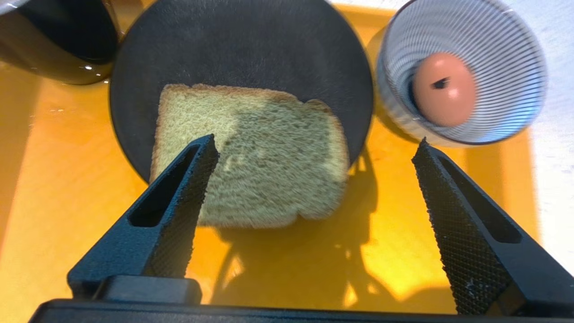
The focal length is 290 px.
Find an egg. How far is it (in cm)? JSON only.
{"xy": [444, 89], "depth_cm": 21.0}
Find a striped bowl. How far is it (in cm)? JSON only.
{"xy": [507, 78], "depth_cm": 21.5}
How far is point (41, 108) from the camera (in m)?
0.226
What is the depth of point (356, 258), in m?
0.226
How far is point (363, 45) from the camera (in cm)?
23.3
